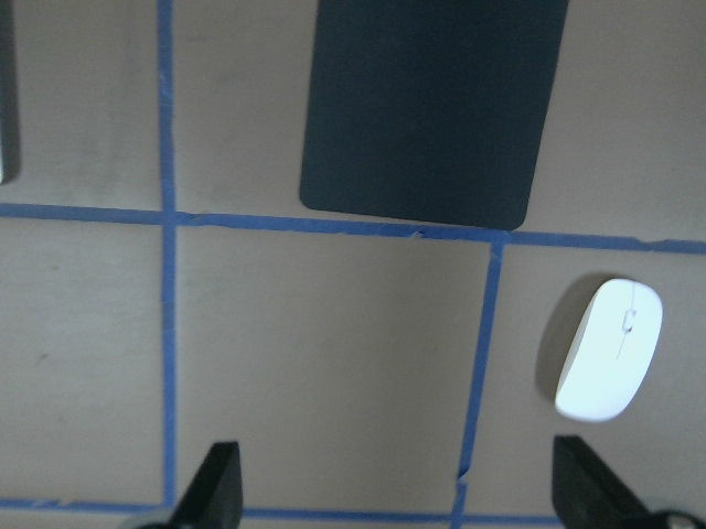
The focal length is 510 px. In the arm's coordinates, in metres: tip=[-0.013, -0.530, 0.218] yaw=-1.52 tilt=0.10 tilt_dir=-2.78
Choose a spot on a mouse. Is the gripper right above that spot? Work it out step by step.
Mouse: pixel (609, 351)
Spot straight below the gripper: (363, 287)
Error right in the picture ≈ 0.179 m
Error up in the picture ≈ -0.048 m
Picture right, in the arm's axes = (cos(yaw), sin(yaw)) = (cos(-1.52), sin(-1.52)) = (0.051, -0.999)
Picture up, in the arm's axes = (-sin(yaw), cos(yaw)) = (0.999, 0.051)
Move = error right × picture right + error up × picture up = 0.179 × (0.051, -0.999) + (-0.048) × (0.999, 0.051) = (-0.039, -0.181) m
Target = tip + move = (-0.013, -0.530) + (-0.039, -0.181) = (-0.052, -0.711) m
Length of the move = √((-0.039)² + (-0.181)²) = 0.185 m
Lined up (within 0.02 m)? 0.185 ≥ 0.02, so no
